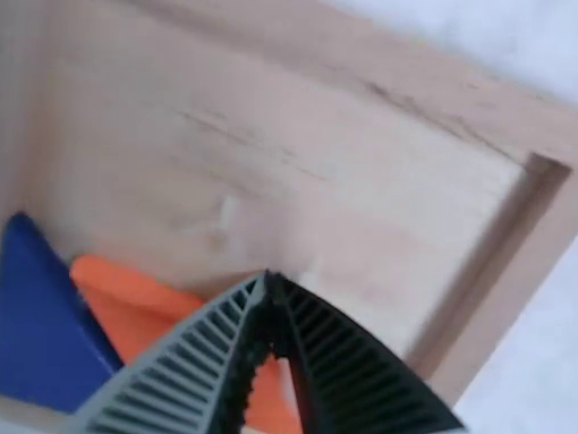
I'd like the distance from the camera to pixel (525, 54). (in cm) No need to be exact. It's 10 cm away.
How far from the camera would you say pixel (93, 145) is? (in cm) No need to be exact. Somewhere near 11 cm.
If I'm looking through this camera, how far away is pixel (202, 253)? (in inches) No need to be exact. It's 5 in away.
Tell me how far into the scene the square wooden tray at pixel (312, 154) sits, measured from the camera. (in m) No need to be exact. Close to 0.11 m.
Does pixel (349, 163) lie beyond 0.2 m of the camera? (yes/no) No
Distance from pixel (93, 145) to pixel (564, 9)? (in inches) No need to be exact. I get 4 in.
